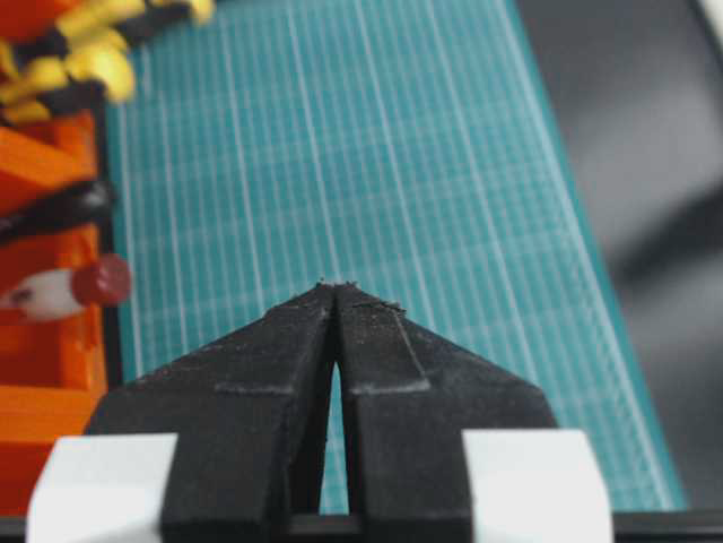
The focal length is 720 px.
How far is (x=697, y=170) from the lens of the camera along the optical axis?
450 mm

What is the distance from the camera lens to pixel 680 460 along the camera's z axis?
0.395 metres

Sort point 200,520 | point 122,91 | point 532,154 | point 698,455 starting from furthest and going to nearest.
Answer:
point 532,154, point 698,455, point 122,91, point 200,520

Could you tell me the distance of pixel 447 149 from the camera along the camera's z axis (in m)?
0.471

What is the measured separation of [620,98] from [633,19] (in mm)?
68

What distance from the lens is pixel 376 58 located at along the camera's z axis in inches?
19.79

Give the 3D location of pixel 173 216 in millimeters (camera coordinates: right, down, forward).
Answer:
(-115, -33, 473)

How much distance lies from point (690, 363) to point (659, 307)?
0.037m

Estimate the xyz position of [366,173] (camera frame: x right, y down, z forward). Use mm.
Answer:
(12, -61, 470)

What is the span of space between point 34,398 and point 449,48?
1.201 ft

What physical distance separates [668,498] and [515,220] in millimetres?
180

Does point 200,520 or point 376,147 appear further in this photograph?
point 376,147

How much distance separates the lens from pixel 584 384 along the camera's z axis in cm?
40.9

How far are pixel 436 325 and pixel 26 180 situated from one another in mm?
241

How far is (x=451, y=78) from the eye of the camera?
0.491 m

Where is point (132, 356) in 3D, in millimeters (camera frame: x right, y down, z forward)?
(-133, 55, 443)

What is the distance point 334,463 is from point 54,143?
22.8cm

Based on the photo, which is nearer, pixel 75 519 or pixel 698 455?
pixel 75 519

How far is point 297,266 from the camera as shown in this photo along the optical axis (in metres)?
0.452

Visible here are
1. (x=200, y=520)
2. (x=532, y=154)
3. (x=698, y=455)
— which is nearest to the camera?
(x=200, y=520)

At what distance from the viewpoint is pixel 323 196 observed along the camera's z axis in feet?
1.533

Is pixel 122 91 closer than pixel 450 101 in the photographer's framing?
Yes

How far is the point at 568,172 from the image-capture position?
1.499 ft
